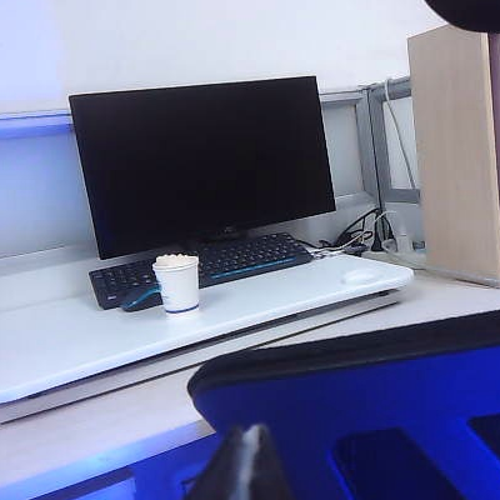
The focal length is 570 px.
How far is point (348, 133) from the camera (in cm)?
149.0
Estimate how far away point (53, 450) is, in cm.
63.9
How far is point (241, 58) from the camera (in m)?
1.328
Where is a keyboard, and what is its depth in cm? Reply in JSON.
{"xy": [225, 260], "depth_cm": 114.3}
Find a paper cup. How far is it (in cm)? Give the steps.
Position in the image: (175, 269)
Edge pixels: (175, 255), (175, 313)
Apparent size = 313 - 255 = 58 px
Actual size ≈ 9.3 cm
Distance = focal length · actual size / apparent size = 570 · 9.3 / 58 = 91.4 cm
